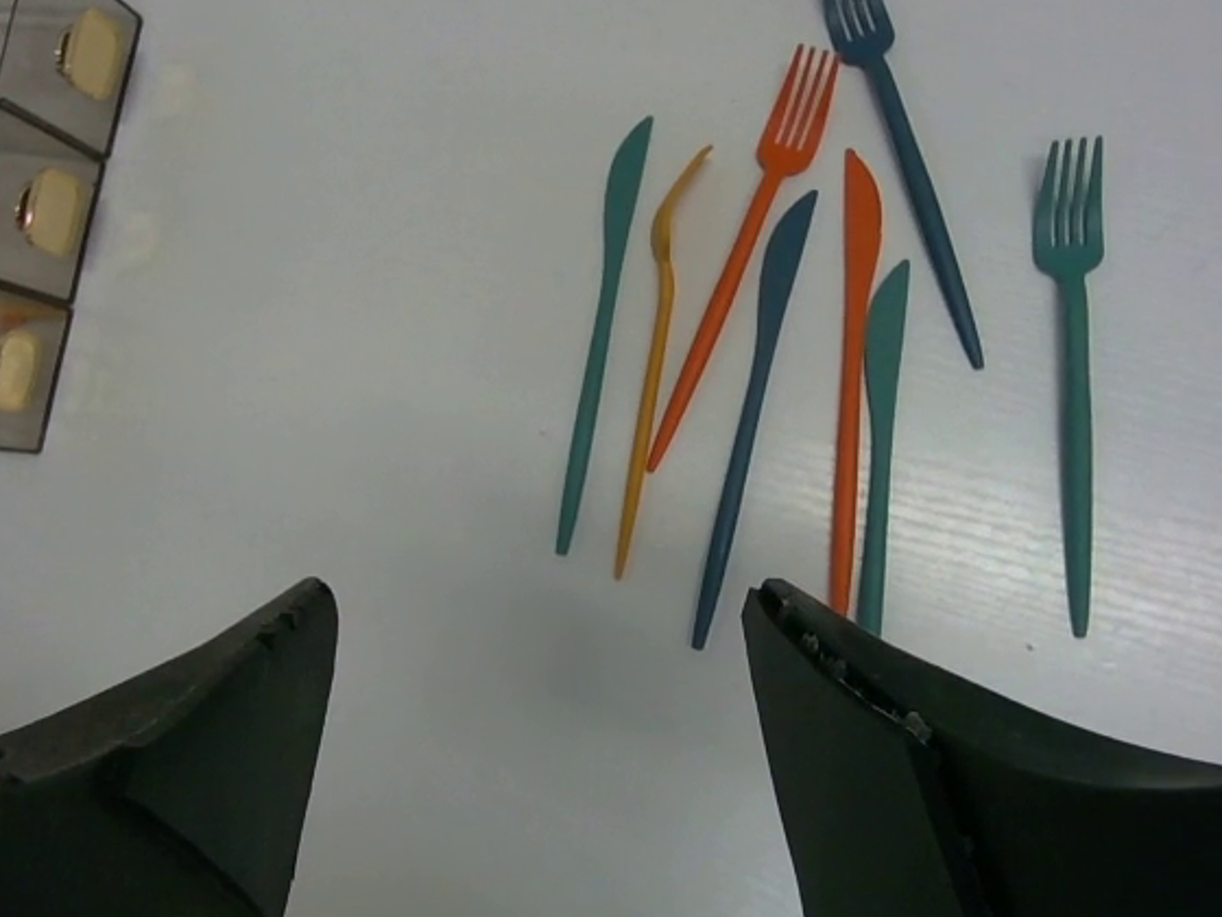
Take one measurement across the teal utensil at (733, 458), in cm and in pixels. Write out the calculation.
Physical size: about 17.2 cm
Opposite edges: (694, 621), (796, 201)
Apparent size = sqrt((796 - 694)^2 + (621 - 201)^2) = 432 px
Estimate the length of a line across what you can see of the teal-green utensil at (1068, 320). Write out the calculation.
Physical size: about 16.6 cm
Opposite edges: (1068, 140), (1068, 594)
Apparent size = 594 - 140 = 454 px
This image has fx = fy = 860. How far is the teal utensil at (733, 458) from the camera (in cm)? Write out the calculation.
Distance from the camera = focal length * physical size / apparent size = 860 * 17.2 / 432 = 34.2 cm
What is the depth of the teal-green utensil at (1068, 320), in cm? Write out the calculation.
Distance from the camera = focal length * physical size / apparent size = 860 * 16.6 / 454 = 31.4 cm
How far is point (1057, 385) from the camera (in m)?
0.310
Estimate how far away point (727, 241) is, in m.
0.348
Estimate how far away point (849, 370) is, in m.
0.329
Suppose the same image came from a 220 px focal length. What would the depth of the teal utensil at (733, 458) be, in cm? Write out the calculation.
Distance from the camera = focal length * physical size / apparent size = 220 * 17.2 / 432 = 8.8 cm
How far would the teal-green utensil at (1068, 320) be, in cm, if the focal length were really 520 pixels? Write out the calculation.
Distance from the camera = focal length * physical size / apparent size = 520 * 16.6 / 454 = 19.0 cm
